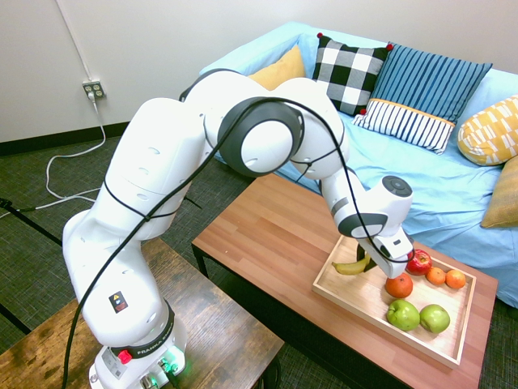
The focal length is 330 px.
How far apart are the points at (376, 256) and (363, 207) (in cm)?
21.7
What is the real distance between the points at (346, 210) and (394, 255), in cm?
17.6
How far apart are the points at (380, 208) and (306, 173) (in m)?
0.24
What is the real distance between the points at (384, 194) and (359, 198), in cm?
5.3
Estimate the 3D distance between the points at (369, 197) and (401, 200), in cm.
6.5
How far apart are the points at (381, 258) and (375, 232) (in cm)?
14.1
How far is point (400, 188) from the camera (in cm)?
70.9
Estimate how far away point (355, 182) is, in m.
0.78
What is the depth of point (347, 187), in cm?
75.9
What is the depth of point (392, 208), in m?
0.72
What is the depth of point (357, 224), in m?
0.71
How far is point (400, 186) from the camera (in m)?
0.71
